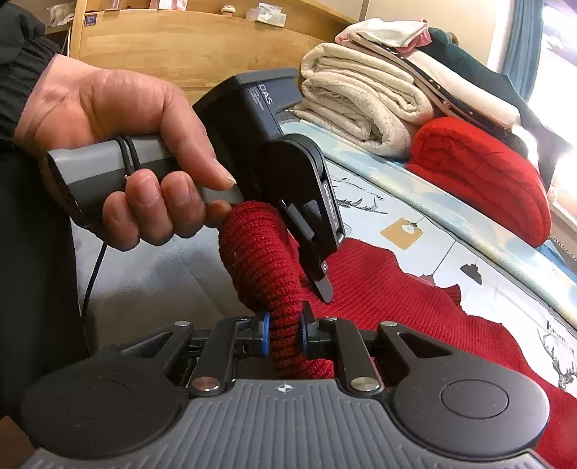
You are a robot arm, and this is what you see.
What is the distance between the camera and the spot at pixel (447,314)?
[A] 4.0 inches [B] 19.8 inches [C] 11.6 inches [D] 6.8 inches
-> [C] 11.6 inches
Is it the case that the spot at pixel (439,143) is closer to the camera than the spot at pixel (246,429)?
[A] No [B] Yes
-> [A] No
Find the real distance, not the image one, between the spot at pixel (246,429) and the spot at pixel (479,108).
[A] 40.2 inches [B] 8.8 inches [C] 18.8 inches [D] 4.1 inches
-> [A] 40.2 inches
From where the camera stands, is the spot at pixel (407,283) or the spot at pixel (436,155) closer?
[A] the spot at pixel (407,283) [B] the spot at pixel (436,155)
-> [A] the spot at pixel (407,283)
How far from the camera would you say the spot at pixel (479,108) is?
[A] 25.6 inches [B] 48.4 inches [C] 91.4 inches
-> [A] 25.6 inches
Q: distance between the spot at pixel (447,314) and the spot at pixel (407,283)?
[A] 1.5 inches [B] 2.8 inches [C] 0.8 inches
-> [B] 2.8 inches
Guess how far the spot at pixel (268,25) is from the lens.
[A] 32.4 inches [B] 15.0 inches
-> [A] 32.4 inches
